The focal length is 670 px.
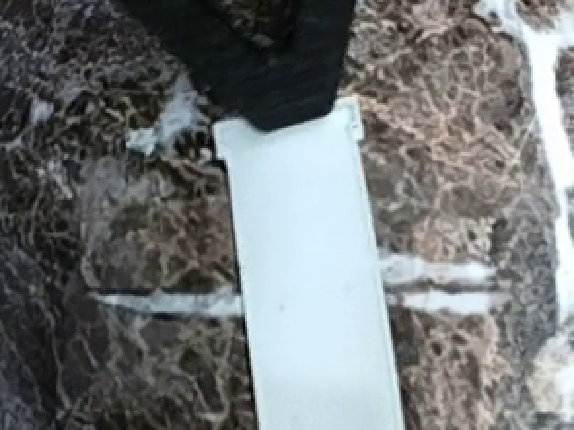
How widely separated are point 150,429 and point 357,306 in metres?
0.042

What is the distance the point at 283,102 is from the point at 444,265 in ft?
0.129

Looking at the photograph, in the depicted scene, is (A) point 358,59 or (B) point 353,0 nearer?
(B) point 353,0

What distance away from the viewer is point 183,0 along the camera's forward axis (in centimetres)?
9.5

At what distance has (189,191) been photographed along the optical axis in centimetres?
12.2

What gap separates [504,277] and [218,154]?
0.056m

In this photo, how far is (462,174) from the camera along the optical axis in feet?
0.379

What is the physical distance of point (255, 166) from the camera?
0.121 m

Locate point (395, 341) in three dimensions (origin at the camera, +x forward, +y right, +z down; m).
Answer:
(0.110, 0.018, 0.021)

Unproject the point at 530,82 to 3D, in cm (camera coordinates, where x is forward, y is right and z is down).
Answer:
(11.8, 4.6, -2.4)

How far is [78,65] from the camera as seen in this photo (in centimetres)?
13.2

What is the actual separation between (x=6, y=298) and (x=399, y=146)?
0.080m

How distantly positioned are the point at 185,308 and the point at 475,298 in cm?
5.1

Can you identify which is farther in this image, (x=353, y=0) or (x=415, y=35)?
(x=415, y=35)

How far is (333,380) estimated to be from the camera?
109mm

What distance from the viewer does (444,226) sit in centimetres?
11.4

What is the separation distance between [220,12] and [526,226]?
0.206 feet

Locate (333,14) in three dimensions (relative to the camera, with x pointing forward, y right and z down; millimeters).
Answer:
(103, 8, -32)

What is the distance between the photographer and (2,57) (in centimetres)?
13.6

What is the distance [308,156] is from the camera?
120 millimetres
